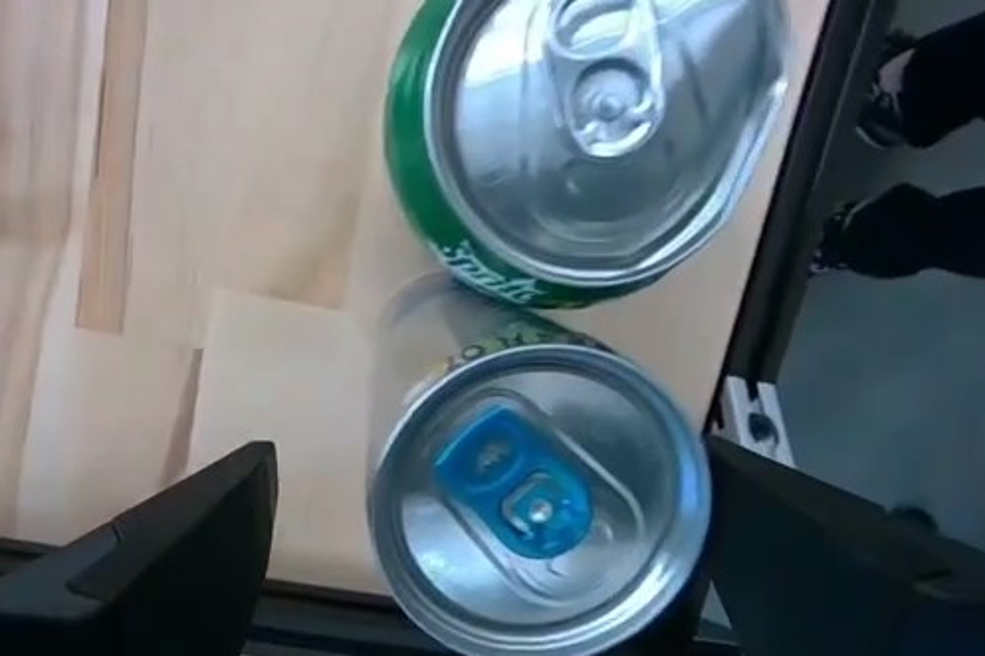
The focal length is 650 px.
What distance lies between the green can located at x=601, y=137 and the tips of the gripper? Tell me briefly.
57 millimetres away.
